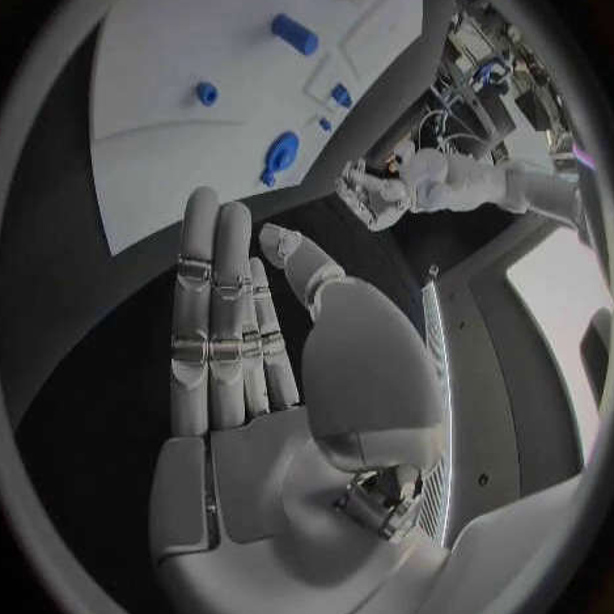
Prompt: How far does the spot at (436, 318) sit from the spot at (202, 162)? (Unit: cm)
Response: 286.4 cm

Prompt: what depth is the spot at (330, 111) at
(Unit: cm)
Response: 22.5 cm

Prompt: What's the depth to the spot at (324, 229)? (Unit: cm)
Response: 118.0 cm

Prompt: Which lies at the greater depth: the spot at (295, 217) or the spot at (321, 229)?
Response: The spot at (321, 229)

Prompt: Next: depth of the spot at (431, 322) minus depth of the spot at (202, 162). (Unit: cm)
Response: 210.0 cm

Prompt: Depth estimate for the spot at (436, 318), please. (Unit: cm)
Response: 217.2 cm

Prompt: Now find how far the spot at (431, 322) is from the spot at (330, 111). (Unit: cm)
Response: 274.2 cm

